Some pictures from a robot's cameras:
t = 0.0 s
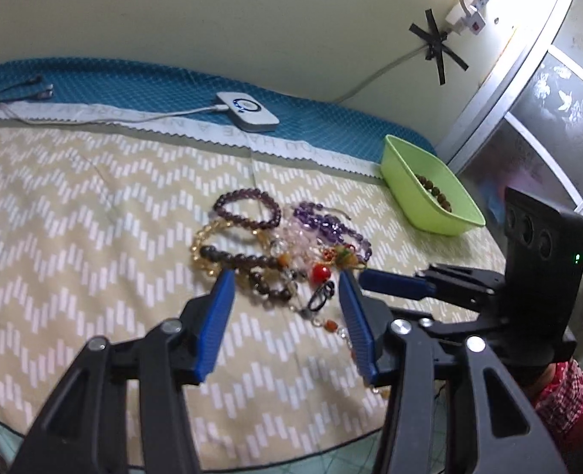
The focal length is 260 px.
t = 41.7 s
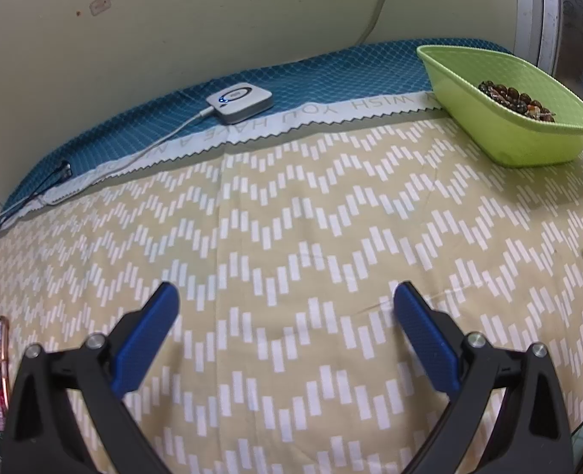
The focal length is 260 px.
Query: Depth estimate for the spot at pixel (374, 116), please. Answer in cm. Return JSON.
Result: {"answer_cm": 20.9}
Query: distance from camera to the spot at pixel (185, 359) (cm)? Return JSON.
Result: {"answer_cm": 11.7}
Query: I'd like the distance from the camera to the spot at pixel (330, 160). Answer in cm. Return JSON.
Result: {"answer_cm": 18.1}
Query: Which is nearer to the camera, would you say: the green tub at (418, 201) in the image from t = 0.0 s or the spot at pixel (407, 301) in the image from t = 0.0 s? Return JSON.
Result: {"answer": "spot at pixel (407, 301) in the image from t = 0.0 s"}
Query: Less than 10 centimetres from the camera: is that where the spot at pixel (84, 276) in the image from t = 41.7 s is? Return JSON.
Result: {"answer": false}
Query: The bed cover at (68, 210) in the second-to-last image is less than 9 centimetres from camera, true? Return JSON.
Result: {"answer": false}
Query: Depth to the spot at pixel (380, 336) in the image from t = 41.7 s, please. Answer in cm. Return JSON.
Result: {"answer_cm": 10.9}
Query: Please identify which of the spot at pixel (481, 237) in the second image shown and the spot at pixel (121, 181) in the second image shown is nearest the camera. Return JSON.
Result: {"answer": "spot at pixel (481, 237) in the second image shown"}
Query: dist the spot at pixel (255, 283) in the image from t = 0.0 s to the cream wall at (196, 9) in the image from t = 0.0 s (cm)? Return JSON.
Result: {"answer_cm": 36.8}
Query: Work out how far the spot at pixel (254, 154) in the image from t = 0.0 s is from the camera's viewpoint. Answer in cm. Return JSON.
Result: {"answer_cm": 27.7}
